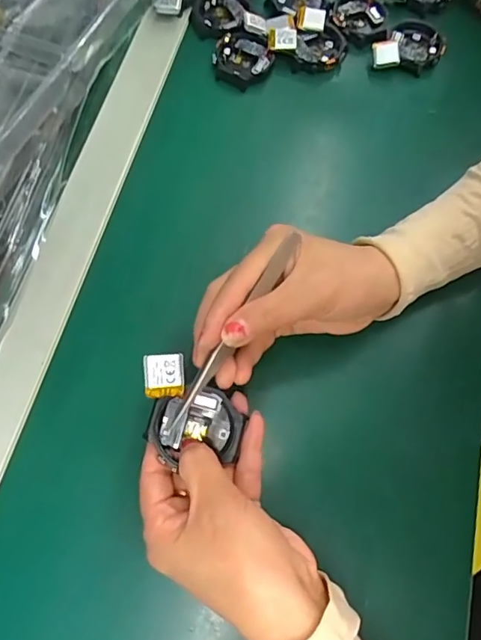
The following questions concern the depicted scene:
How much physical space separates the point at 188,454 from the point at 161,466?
0.095 feet

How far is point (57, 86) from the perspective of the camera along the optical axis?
246 millimetres

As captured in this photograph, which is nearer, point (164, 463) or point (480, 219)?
point (164, 463)

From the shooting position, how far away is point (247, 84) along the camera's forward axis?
15.91 inches

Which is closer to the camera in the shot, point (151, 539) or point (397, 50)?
point (151, 539)

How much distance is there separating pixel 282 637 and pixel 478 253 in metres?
0.25

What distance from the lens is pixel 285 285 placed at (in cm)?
25.8

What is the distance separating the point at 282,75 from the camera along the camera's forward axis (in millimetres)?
408

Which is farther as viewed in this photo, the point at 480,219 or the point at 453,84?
the point at 453,84

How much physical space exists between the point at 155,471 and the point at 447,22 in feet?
1.48

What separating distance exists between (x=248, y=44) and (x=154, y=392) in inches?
12.55

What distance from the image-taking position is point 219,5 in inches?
16.98

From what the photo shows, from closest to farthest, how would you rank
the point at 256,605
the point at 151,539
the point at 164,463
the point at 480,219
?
the point at 256,605 < the point at 151,539 < the point at 164,463 < the point at 480,219

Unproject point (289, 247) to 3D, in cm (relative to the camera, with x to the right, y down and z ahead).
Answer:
(2.7, -4.0, 26.8)

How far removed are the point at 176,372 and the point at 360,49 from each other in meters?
0.34

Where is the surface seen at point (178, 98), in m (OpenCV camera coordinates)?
(-0.054, -0.191, 0.417)

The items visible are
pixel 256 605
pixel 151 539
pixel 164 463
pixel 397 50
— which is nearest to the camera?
pixel 256 605

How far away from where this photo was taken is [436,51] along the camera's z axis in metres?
0.42

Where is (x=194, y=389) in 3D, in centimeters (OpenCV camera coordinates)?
(-2.6, 3.9, 26.4)

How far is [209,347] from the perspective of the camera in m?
0.25

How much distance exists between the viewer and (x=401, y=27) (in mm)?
432

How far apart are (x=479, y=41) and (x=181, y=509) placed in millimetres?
458

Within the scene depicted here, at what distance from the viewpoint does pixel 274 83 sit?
15.94 inches
